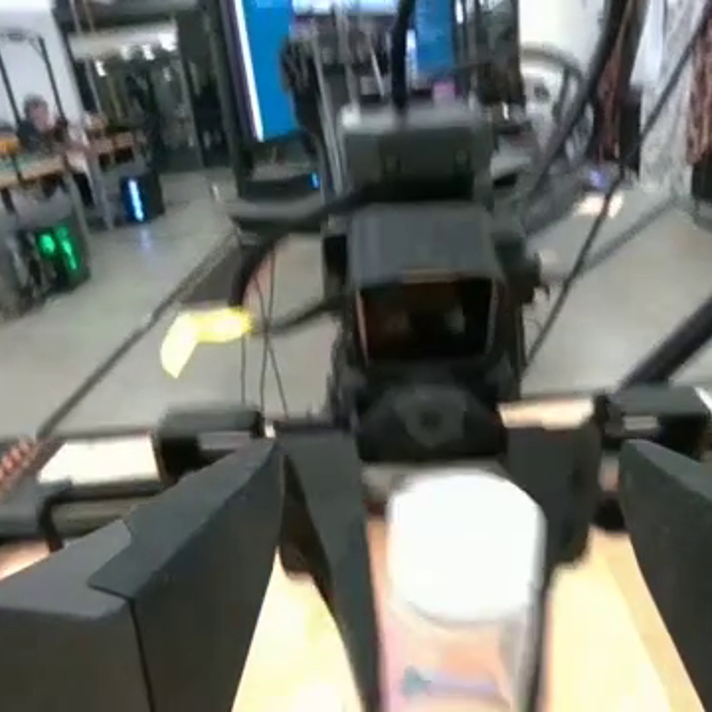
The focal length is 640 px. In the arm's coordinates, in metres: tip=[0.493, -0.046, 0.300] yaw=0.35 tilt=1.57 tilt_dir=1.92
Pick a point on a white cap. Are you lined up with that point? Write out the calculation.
White cap: pixel (465, 517)
Spot straight below the gripper: (461, 637)
Gap right in the image ≈ 0.004 m
Gap up in the image ≈ 0.019 m
Image right, in the arm's axes = (cos(yaw), sin(yaw)) = (cos(0.35), sin(0.35)) = (0.939, 0.343)
Image up, in the arm's axes = (-sin(yaw), cos(yaw)) = (-0.343, 0.939)
Move = gap right × image right + gap up × image up = 0.004 × (0.939, 0.343) + 0.019 × (-0.343, 0.939) = (-0.003, 0.019) m
Target = tip + move = (0.493, -0.046) + (-0.003, 0.019) = (0.490, -0.027) m
Distance to move = √((-0.003)² + 0.019²) = 0.019 m
Lined up (within 0.02 m)? 0.019 < 0.02, so yes
